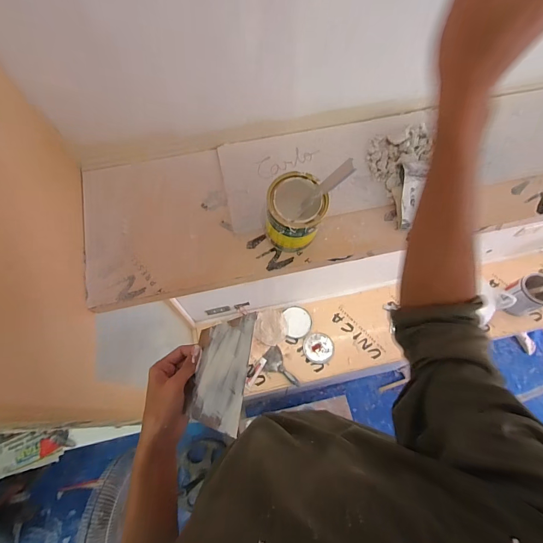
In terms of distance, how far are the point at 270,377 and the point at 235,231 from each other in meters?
1.103

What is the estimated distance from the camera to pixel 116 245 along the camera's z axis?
64.4 centimetres

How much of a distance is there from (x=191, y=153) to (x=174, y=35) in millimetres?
235

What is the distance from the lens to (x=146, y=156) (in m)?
0.730

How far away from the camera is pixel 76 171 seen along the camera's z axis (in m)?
0.665

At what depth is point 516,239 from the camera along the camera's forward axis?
1562 millimetres

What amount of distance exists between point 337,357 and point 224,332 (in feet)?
4.345

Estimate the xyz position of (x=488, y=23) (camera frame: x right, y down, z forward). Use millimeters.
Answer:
(140, -160, 205)

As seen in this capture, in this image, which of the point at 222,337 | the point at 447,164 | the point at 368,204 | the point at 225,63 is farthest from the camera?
the point at 368,204

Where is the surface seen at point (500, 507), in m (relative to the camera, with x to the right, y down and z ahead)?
(0.138, 0.143, 0.192)

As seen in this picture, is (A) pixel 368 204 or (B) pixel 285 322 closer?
(A) pixel 368 204

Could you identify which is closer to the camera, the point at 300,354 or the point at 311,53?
the point at 311,53

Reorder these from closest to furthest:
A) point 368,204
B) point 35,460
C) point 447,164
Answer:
point 447,164 < point 368,204 < point 35,460

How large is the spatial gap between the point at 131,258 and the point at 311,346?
120.3 cm

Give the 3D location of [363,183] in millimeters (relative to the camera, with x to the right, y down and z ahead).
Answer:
(201, -192, 697)

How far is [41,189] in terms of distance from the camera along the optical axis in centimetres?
55.5

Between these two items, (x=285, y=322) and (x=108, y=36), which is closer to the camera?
(x=108, y=36)

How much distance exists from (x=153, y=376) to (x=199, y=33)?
1.830ft

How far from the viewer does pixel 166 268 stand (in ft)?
2.092

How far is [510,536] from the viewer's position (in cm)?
18.3

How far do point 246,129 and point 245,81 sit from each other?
0.355ft

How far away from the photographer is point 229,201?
27.08 inches

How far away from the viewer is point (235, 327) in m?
0.420
